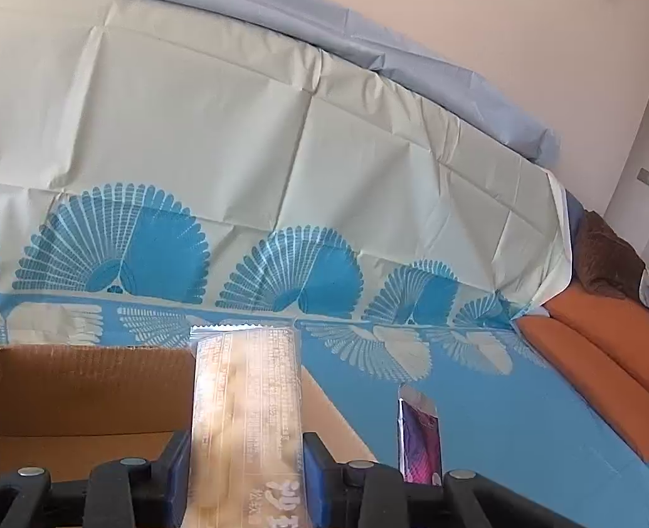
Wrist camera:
Next: the cardboard box at (74, 393) or the pale sachima bar at (247, 412), which is closer to the camera? Reply in plain English.
Answer: I'd say the pale sachima bar.
Work out how far the spot at pixel (290, 155) is from the camera's viewpoint. Reply in plain English.
Answer: 0.683 meters or so.
Less than 0.3 meters between the lens and the spot at pixel (156, 147)? True or false?
Answer: false
How far is the spot at pixel (587, 105) from where the picture was taken? Reply in plain English.
Answer: Depth: 1.385 meters.
Which one is more in the foreground, the spot at pixel (538, 203) or the spot at pixel (221, 355)? Reply in plain English.
Answer: The spot at pixel (221, 355) is in front.
Looking at this photo, what's the depth of the spot at pixel (401, 171)? Reply in plain English.
Answer: I'd say 0.821 meters.
